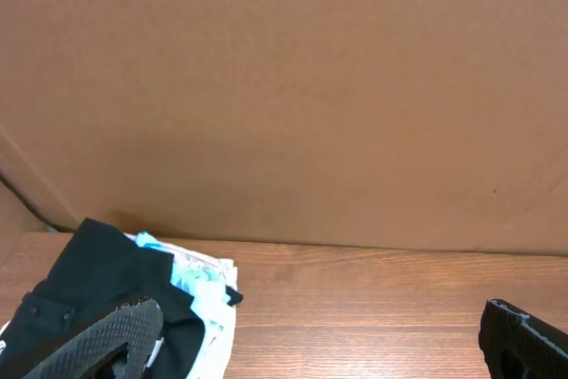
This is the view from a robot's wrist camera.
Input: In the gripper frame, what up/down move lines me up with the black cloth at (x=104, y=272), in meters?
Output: 0.214 down
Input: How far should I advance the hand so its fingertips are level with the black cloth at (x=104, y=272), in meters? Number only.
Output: 0.274
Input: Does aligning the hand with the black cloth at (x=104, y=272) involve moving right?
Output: No
